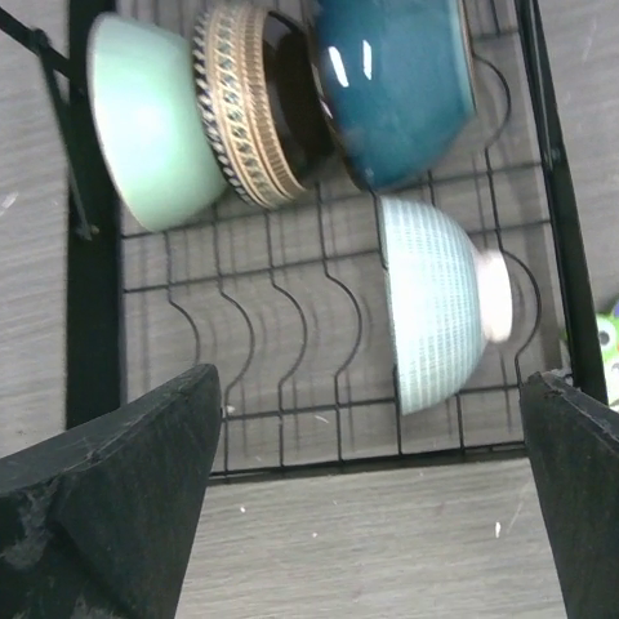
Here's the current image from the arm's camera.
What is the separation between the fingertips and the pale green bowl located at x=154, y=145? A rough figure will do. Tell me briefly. Approximately 21 centimeters.
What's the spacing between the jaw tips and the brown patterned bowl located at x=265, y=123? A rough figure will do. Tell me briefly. Close to 18 centimeters.
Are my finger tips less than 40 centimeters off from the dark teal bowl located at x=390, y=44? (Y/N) Y
